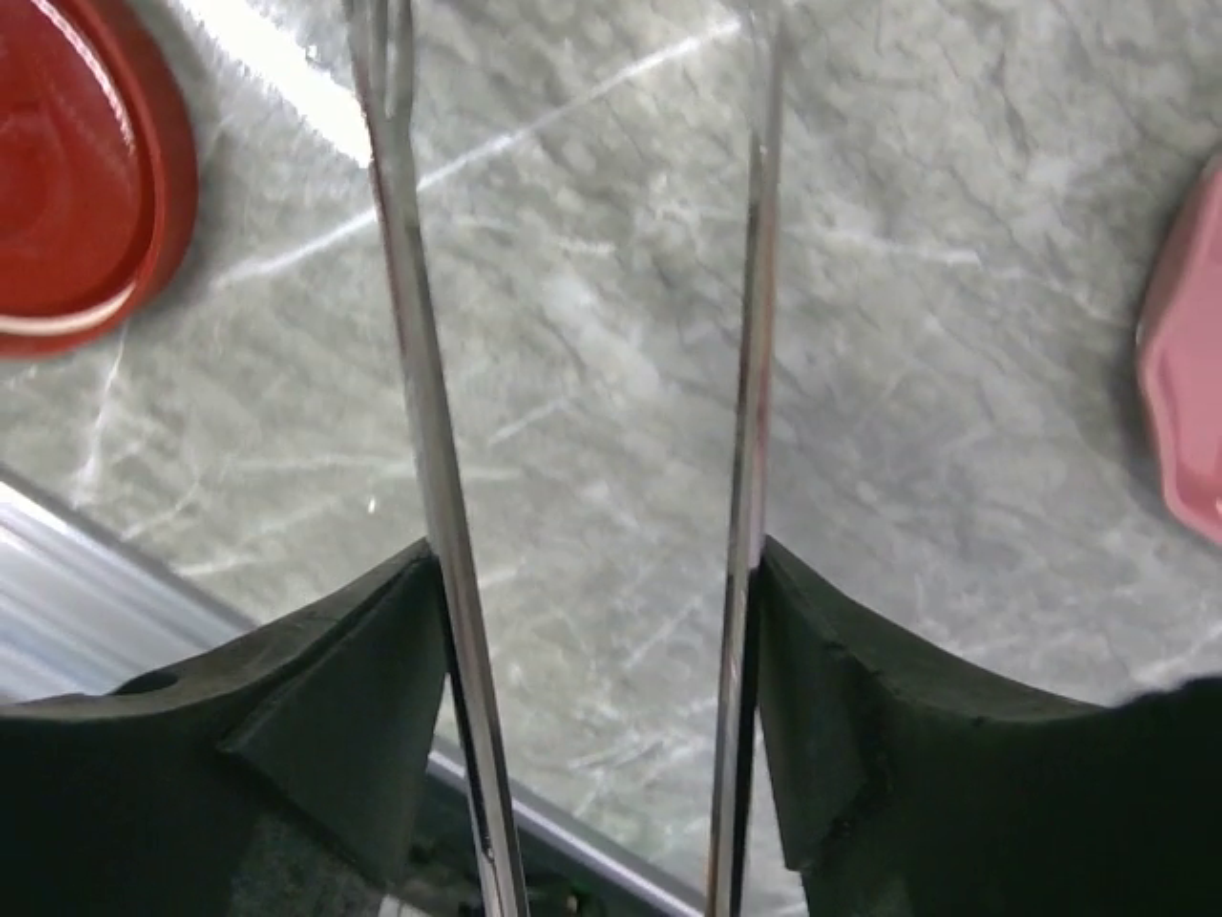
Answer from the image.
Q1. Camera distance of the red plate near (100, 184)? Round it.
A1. Approx. 20 centimeters.

